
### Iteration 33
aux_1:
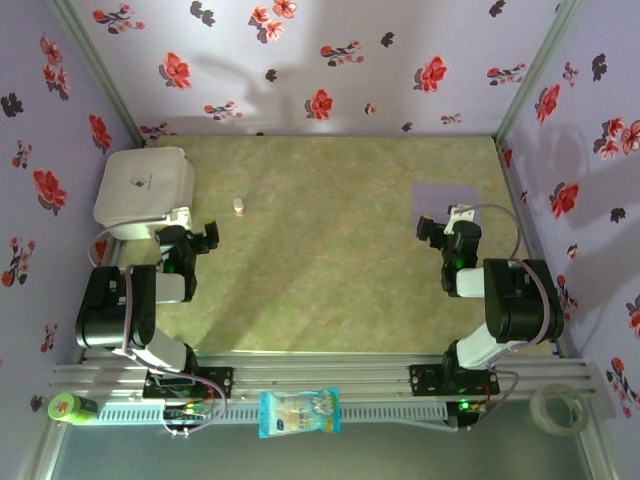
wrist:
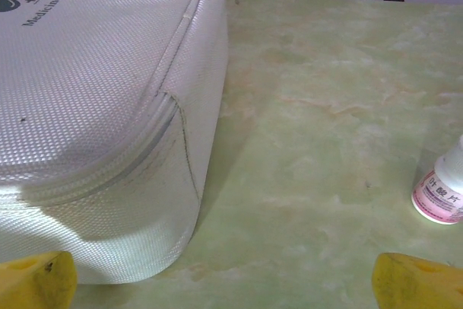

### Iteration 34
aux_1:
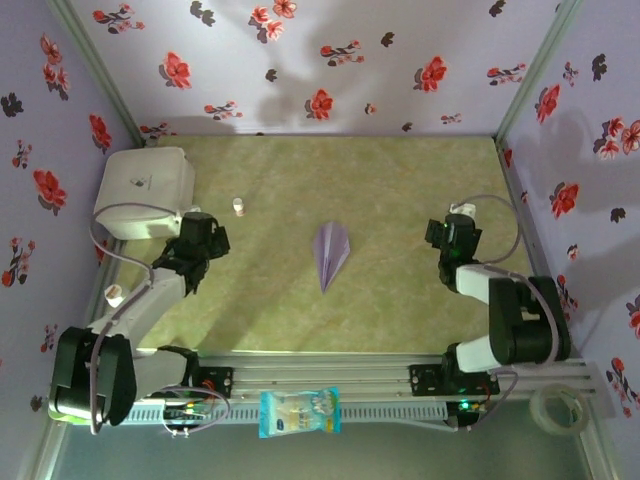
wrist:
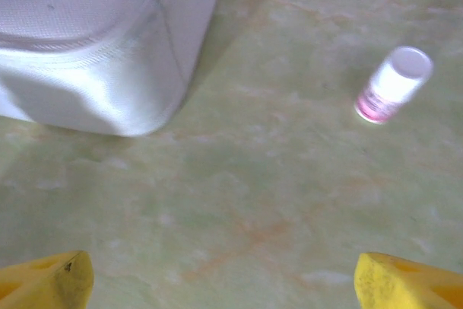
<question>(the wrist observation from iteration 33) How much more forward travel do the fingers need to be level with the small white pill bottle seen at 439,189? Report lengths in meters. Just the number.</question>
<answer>0.065</answer>
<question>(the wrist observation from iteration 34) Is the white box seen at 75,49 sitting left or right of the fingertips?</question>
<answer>left</answer>
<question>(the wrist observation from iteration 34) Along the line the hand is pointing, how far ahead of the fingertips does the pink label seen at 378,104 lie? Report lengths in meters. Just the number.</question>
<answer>0.126</answer>
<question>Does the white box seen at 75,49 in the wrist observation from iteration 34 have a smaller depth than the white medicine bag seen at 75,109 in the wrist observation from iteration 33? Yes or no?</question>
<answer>No.</answer>
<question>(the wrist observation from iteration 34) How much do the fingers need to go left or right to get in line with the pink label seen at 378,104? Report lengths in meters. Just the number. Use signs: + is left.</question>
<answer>-0.104</answer>
